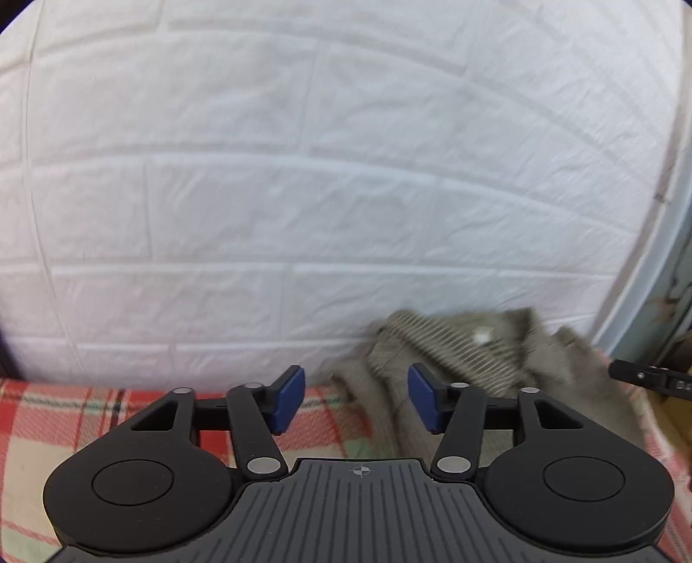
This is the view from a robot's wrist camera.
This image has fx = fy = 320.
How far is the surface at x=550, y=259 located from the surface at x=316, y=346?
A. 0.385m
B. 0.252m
B
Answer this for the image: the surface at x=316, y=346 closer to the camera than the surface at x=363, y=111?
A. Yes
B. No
B
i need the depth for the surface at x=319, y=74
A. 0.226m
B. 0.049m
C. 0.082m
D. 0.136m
D
